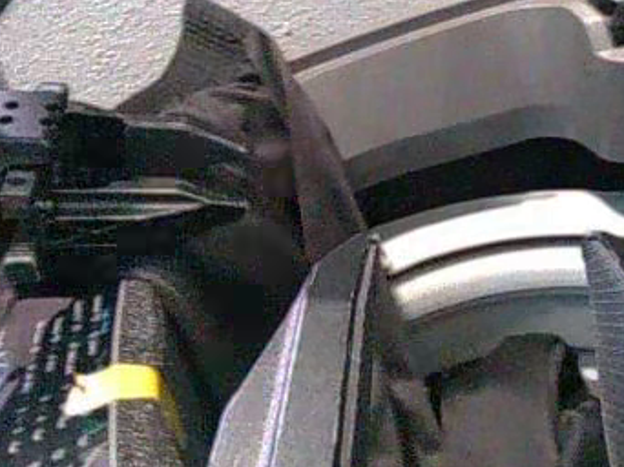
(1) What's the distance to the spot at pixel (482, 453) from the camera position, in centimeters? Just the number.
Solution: 40.1
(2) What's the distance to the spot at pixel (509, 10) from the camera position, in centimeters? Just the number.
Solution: 42.8
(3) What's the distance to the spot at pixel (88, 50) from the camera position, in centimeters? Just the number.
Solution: 55.2
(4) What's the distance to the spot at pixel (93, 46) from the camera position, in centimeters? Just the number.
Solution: 55.2
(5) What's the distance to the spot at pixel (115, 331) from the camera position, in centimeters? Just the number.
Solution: 29.1
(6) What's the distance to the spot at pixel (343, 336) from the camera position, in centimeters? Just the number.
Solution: 8.3
